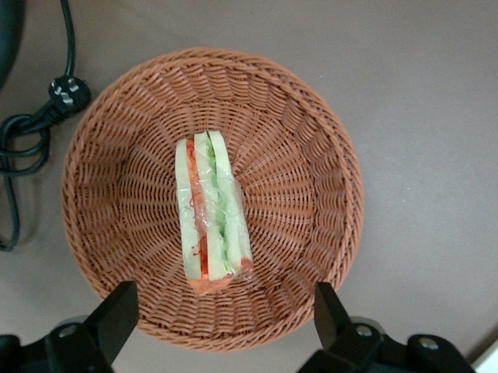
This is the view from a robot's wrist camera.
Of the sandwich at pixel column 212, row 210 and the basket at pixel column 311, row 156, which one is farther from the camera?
basket
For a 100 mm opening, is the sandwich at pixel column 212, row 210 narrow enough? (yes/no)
Yes.
